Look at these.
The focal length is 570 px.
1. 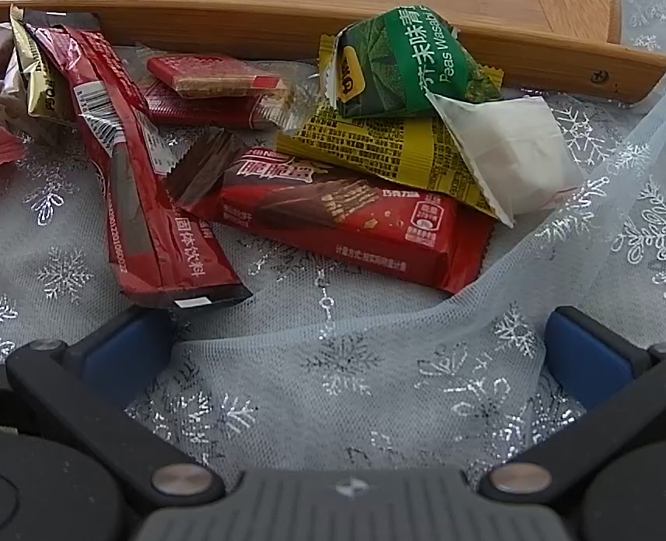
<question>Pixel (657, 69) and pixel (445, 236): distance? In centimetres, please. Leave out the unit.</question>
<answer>13.9</answer>
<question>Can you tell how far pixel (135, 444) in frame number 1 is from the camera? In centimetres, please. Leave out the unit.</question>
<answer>6.6</answer>
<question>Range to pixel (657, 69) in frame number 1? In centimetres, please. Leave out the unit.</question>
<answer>20.7</answer>
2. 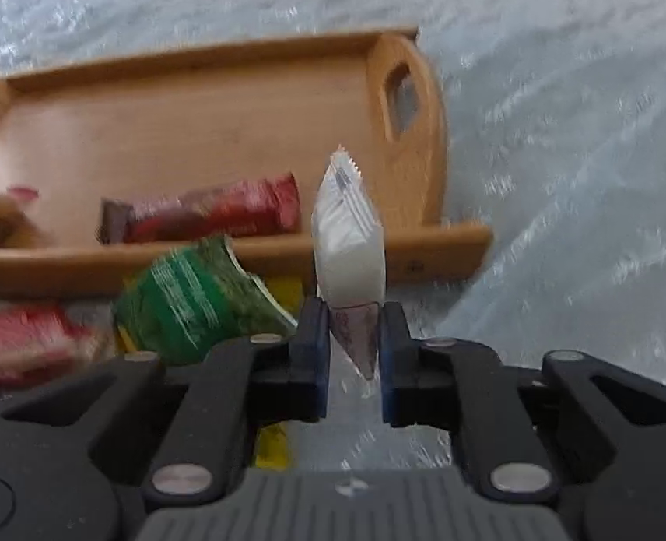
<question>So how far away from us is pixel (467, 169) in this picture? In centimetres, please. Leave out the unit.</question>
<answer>29.0</answer>
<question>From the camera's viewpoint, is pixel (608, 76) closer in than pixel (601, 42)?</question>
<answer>yes</answer>
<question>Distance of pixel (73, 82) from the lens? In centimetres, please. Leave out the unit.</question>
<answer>42.6</answer>
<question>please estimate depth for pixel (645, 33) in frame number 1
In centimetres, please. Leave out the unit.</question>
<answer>26.5</answer>
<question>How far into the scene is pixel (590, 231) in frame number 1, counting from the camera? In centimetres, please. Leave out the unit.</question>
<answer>15.5</answer>
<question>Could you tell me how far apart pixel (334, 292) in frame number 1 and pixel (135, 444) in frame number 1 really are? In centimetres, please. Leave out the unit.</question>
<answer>9.5</answer>
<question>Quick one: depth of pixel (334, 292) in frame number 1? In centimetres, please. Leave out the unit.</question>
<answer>15.7</answer>
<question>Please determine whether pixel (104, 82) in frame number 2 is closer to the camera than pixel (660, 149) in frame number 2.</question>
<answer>no</answer>
